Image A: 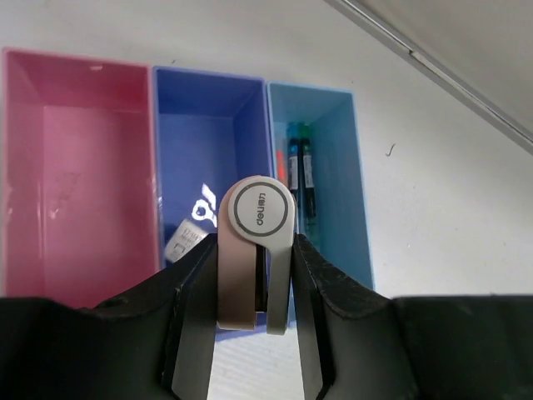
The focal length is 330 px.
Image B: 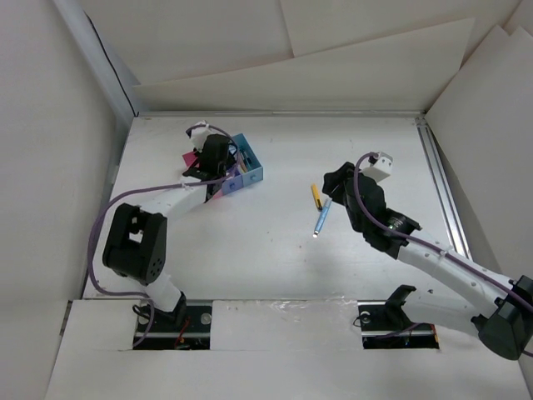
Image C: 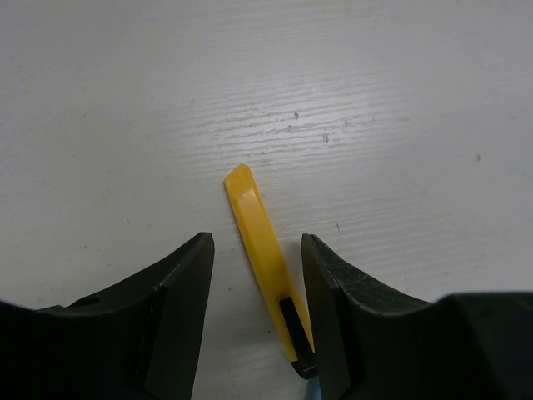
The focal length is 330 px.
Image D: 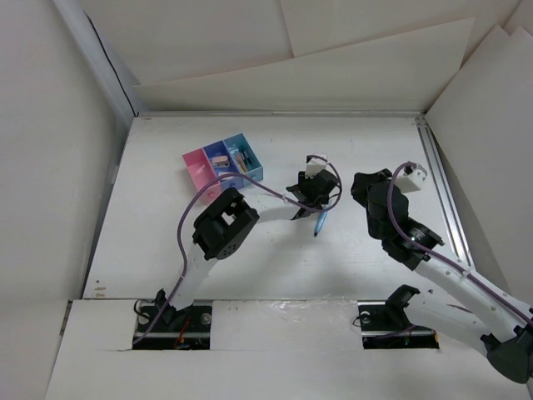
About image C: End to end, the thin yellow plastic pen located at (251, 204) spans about 10 cm.
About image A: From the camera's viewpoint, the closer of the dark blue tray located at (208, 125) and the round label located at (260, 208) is the round label.
